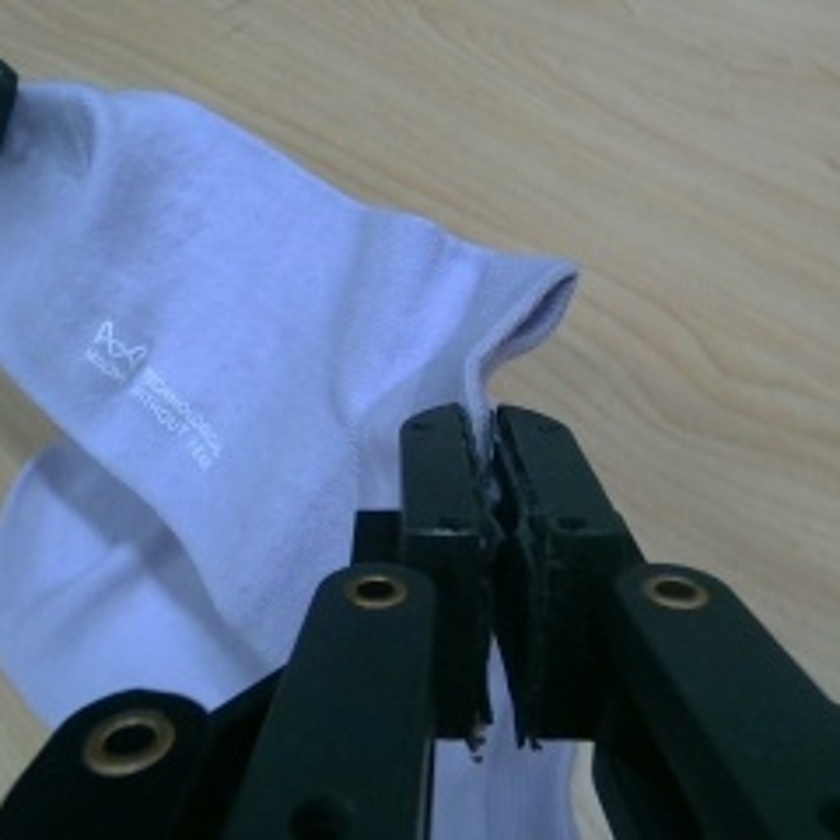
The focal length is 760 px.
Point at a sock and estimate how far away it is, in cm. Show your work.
Location: (229, 316)
Edge pixels: (44, 714), (284, 158)
Size in the image = sqrt((284 - 44)^2 + (714 - 158)^2) = 606 px
Physical size: about 14.4 cm
Depth = focal length * physical size / size in the image = 760 * 14.4 / 606 = 18.1 cm
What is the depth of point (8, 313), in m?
0.178
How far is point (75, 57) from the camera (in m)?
0.364
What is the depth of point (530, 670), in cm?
7.8
